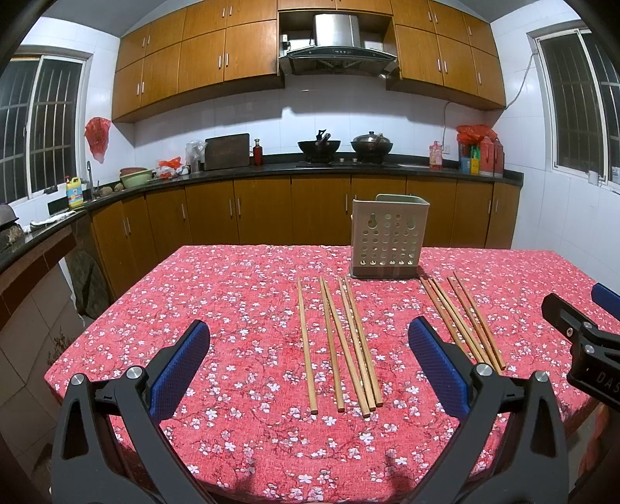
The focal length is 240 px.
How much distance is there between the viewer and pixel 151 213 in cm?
155.0

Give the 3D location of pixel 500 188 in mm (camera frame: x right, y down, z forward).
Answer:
(1550, -515, 1429)

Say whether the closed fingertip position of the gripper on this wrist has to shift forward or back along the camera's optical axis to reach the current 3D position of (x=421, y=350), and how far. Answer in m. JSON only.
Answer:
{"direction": "back", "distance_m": 0.033}

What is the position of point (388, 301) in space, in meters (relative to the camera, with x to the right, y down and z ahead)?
(0.128, 0.079, 0.364)

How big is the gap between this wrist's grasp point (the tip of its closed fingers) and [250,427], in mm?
146

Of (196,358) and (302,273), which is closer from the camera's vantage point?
(196,358)

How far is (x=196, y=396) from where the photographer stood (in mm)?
200

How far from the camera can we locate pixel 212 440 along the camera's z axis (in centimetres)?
15.4

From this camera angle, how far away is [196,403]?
191 millimetres

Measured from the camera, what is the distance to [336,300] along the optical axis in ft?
1.226

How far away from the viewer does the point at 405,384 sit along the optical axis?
0.705 ft

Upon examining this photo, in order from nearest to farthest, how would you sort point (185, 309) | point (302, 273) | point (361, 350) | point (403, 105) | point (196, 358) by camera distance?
point (196, 358), point (361, 350), point (185, 309), point (302, 273), point (403, 105)

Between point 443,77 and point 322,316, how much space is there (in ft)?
6.800

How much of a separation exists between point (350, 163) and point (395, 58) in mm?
918

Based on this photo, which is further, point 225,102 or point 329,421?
point 225,102

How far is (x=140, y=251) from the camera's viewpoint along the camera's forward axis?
4.797 feet

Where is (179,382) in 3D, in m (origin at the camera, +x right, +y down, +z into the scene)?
(-0.053, 0.054, 0.077)

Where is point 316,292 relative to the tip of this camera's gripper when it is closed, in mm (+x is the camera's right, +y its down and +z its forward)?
(12, 33, 268)

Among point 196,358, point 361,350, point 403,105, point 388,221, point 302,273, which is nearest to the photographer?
point 196,358

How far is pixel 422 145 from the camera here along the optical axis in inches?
73.62

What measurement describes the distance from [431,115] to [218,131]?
6.448 ft

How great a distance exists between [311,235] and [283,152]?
84.4 centimetres

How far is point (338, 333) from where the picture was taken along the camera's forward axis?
29.5 cm

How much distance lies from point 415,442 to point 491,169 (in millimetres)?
2248

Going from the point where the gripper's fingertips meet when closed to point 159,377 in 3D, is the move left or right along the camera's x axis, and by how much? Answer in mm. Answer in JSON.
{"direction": "left", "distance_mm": 55}

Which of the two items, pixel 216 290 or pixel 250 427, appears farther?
pixel 216 290

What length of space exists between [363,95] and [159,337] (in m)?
2.193
